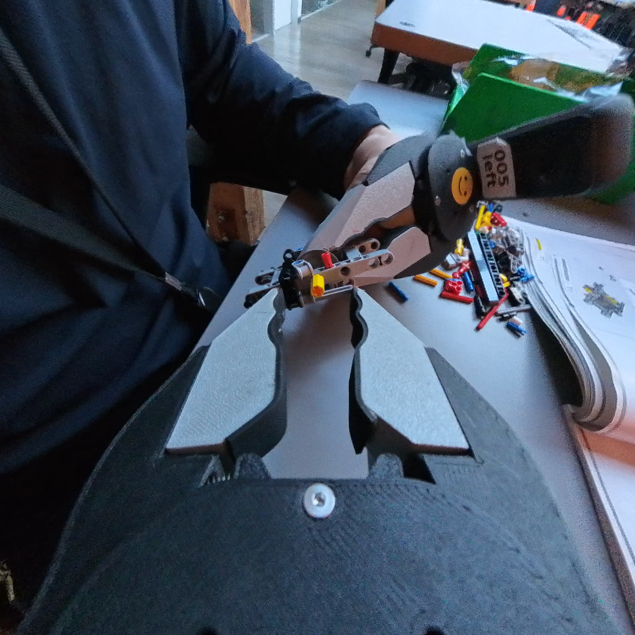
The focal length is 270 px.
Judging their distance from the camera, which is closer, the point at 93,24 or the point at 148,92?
the point at 93,24

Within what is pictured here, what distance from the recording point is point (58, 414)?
172 mm

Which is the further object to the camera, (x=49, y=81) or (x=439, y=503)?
(x=49, y=81)

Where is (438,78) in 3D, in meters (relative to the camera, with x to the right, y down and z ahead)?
(0.289, -0.573, 0.638)

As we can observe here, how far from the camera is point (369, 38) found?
3.76 m

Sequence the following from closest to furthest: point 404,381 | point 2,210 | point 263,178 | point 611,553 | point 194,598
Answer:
point 194,598 → point 404,381 → point 2,210 → point 611,553 → point 263,178

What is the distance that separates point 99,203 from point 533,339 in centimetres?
35.0

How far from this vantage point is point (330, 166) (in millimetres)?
279

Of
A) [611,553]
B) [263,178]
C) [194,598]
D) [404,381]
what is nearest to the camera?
[194,598]

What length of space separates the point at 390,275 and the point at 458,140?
11.1cm

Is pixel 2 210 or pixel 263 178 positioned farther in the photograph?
pixel 263 178

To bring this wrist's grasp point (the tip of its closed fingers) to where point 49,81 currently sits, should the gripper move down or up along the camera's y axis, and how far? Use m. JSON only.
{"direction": "up", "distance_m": 0.098}

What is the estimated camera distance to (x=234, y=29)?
10.97 inches

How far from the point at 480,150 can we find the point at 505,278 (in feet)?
0.45

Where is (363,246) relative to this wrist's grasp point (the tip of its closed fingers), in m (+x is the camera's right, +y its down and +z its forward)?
(0.031, -0.032, 0.021)

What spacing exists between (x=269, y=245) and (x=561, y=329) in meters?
0.27

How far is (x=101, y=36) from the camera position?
0.463ft

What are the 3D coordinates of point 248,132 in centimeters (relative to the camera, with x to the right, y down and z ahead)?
(-7.9, -21.3, 30.6)

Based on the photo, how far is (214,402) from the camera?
0.241 feet

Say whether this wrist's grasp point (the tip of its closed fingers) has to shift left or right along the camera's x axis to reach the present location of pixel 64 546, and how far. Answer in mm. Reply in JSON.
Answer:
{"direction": "left", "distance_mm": 44}

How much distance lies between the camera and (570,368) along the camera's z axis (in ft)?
0.75

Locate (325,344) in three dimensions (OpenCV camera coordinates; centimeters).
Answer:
(0.7, 2.2, 21.5)

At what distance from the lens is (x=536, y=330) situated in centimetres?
24.9

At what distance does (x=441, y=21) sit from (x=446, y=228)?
82.7cm

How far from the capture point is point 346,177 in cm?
27.1

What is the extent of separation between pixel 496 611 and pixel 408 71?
1243 millimetres

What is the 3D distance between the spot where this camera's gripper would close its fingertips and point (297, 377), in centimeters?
7.5
